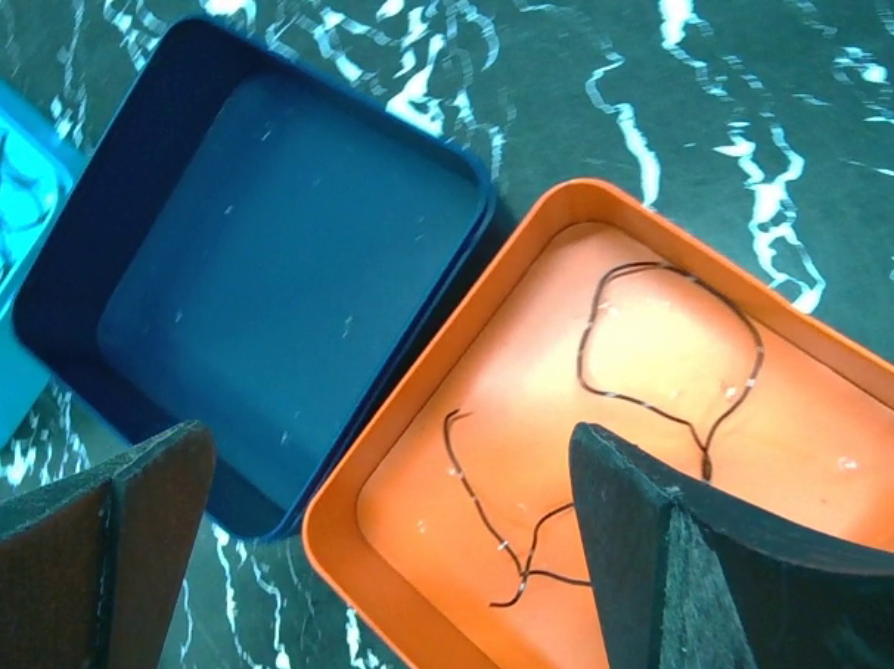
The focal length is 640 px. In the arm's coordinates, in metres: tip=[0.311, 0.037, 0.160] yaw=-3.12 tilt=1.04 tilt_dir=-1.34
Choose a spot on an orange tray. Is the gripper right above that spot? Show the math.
Orange tray: at (813, 370)
Spot straight below the gripper: (506, 437)
Offset right in the picture ≈ 0.123 m
Offset up in the picture ≈ 0.026 m
Picture right, in the arm's axes = (cos(yaw), sin(yaw)) = (cos(-3.12), sin(-3.12)) = (-1.000, -0.022)
Picture up, in the arm's axes = (-sin(yaw), cos(yaw)) = (0.022, -1.000)
Move = offset right × picture right + offset up × picture up = 0.123 × (-1.000, -0.022) + 0.026 × (0.022, -1.000) = (-0.122, -0.029) m
Target = tip + move = (0.311, 0.037) + (-0.122, -0.029) = (0.189, 0.008) m
Length of the move = √((-0.122)² + (-0.029)²) = 0.125 m
Lined up (within 0.02 m)? 0.125 ≥ 0.02, so no
